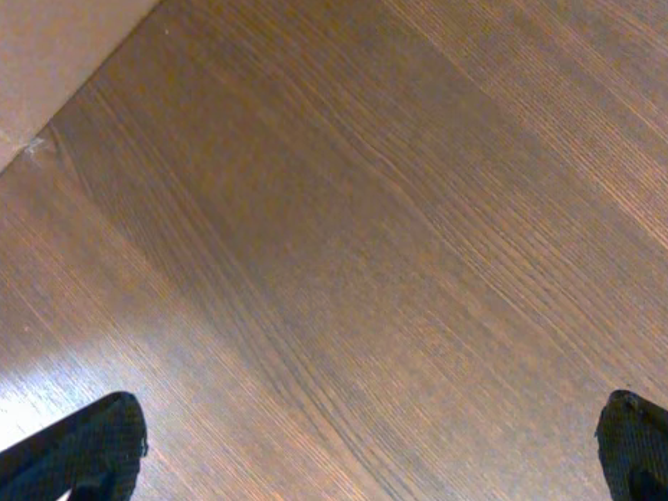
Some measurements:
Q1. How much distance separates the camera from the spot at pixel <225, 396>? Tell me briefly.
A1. Roughly 373mm.

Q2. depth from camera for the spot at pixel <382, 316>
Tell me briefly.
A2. Roughly 355mm from the viewpoint.

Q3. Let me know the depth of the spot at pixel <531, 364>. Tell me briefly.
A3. 331mm, roughly.

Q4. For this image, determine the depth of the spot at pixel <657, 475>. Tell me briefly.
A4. 72mm or so.

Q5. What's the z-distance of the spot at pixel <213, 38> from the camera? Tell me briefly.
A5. Roughly 401mm from the viewpoint.

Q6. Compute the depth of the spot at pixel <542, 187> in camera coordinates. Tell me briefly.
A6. Approximately 340mm.

